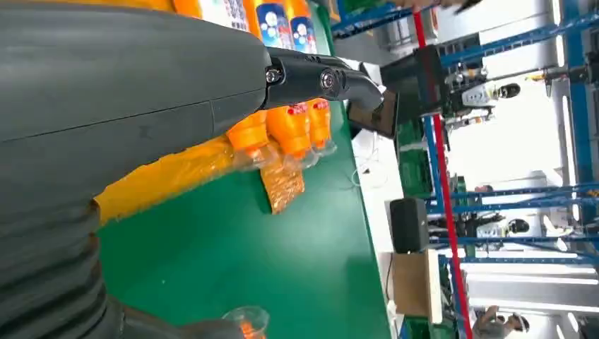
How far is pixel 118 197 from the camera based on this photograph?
0.966ft

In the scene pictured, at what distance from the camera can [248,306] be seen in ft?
1.441

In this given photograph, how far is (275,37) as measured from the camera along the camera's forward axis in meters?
0.469

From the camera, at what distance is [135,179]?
311 mm

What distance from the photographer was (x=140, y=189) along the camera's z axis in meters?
0.316

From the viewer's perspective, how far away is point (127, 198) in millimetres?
303

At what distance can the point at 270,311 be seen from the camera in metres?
0.493

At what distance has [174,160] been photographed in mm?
355

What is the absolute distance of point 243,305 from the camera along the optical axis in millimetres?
439
